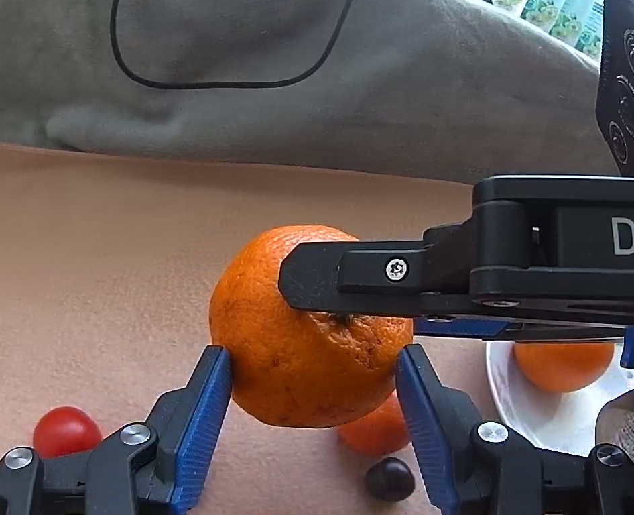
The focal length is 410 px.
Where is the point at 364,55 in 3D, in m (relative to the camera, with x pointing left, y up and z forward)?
(-0.035, 0.148, 0.277)

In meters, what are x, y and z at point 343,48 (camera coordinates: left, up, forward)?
(-0.019, 0.152, 0.273)

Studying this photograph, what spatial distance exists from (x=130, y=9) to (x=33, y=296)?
0.639 feet

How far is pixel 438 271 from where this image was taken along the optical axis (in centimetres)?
8.4

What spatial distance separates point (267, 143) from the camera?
0.308 metres

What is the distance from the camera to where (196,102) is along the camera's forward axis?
0.282 metres

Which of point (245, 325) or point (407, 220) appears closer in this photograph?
point (245, 325)

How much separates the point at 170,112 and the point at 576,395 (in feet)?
1.220

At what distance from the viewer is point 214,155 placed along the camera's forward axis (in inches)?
12.22

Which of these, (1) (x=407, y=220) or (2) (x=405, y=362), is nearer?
(2) (x=405, y=362)

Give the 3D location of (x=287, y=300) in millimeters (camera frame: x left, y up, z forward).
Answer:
(8, -12, 113)

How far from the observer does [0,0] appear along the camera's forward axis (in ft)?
0.626

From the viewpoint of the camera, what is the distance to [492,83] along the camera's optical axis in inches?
12.28

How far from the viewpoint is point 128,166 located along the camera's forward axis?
0.987 ft

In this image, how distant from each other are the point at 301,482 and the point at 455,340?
14.7 cm

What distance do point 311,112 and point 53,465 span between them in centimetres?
27.9

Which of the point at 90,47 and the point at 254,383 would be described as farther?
the point at 90,47

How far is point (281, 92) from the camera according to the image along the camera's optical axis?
284 millimetres

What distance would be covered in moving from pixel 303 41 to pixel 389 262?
9.13 inches

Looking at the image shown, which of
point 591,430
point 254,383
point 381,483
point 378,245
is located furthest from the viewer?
point 591,430

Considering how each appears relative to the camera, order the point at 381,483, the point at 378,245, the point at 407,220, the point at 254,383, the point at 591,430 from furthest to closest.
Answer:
the point at 407,220 > the point at 591,430 > the point at 381,483 > the point at 254,383 > the point at 378,245

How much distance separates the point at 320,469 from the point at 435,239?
147 mm

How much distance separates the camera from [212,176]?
1.045ft
